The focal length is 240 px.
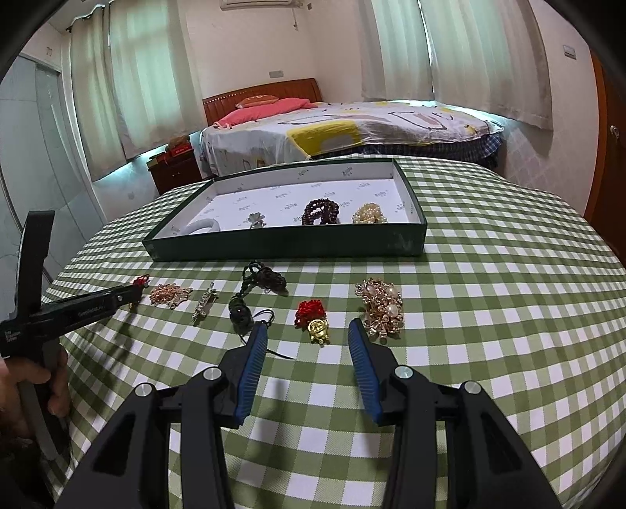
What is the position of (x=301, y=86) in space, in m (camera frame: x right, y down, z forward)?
(-0.058, -2.152, 2.230)

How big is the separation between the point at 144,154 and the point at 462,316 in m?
2.724

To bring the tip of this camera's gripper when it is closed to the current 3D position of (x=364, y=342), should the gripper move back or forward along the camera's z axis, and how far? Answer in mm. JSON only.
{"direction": "back", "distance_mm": 30}

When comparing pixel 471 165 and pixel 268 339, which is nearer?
pixel 268 339

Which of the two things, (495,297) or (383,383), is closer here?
(383,383)

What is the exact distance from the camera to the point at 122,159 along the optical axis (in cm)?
164.2

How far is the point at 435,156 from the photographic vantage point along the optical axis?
31.44 inches

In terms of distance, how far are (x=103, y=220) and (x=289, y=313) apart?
2.822 m

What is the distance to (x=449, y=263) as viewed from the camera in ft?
0.629

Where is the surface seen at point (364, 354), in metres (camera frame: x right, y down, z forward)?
(0.024, 0.035, 0.093)

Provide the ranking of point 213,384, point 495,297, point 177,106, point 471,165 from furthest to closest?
point 177,106 > point 471,165 > point 495,297 > point 213,384

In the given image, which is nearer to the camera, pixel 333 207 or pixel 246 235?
pixel 246 235

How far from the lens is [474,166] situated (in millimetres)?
444

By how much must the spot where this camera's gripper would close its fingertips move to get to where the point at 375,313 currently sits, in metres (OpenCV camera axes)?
(0.046, -0.006, 0.027)

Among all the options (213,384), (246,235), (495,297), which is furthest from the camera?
(246,235)

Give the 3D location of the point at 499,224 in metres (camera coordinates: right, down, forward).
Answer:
(0.243, -0.056, 0.224)

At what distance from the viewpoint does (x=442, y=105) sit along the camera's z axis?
1.207 meters

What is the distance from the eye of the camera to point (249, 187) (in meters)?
0.410

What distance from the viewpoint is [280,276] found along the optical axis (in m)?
0.199

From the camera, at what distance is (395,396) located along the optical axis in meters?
0.068

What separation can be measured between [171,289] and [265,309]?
11.6 centimetres

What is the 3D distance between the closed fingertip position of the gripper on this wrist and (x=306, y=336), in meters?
0.035

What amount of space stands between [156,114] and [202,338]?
2585 millimetres

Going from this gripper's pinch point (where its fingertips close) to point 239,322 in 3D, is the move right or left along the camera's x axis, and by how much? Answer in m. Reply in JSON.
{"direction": "left", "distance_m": 0.051}

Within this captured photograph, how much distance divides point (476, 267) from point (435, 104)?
1.811m

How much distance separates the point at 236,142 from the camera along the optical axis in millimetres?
925

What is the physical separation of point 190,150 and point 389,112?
1.744 metres
